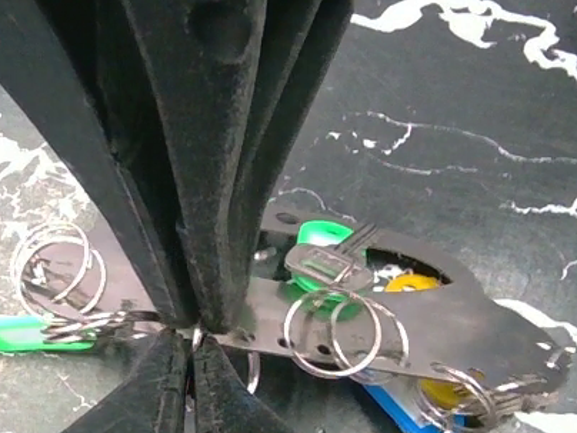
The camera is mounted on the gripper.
Is it the case that the spot at pixel (339, 97) is closer to the camera than the spot at pixel (233, 397)?
Nope.
For the spot at pixel (10, 416) and the spot at pixel (199, 87), whose distance to the camera is larger? Reply in plain English.
The spot at pixel (10, 416), I'd say.
Camera-to-spot at pixel (317, 386) range? Reply in plain English.
Somewhere near 203 mm.
Tell me the distance from the viewpoint to the spot at pixel (434, 327). Reply in plain English.
Somewhere near 184 mm.
does the spot at pixel (182, 345) sit further than 70 mm away from the lens
Yep.
Report the point-to-point distance between the spot at pixel (317, 386) and the spot at pixel (339, 97). Reply in plain English.
It comes to 114 mm.
What is the direct line distance between the spot at pixel (233, 397) and the spot at pixel (182, 345)? Reply in plain English.
That's roughly 36 mm.
What's the length of the vector from the spot at pixel (199, 87) to the spot at pixel (434, 327)? Reply in plain English.
approx 124 mm
